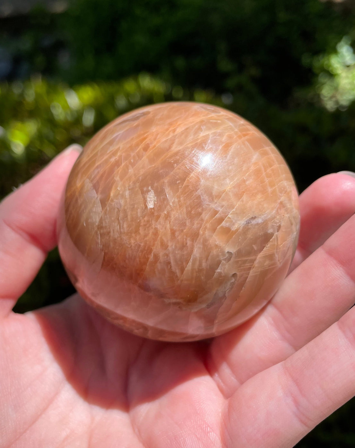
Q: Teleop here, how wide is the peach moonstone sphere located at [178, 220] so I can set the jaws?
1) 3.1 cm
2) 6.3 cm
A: 2
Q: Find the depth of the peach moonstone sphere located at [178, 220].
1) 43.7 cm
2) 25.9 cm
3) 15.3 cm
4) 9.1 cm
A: 3
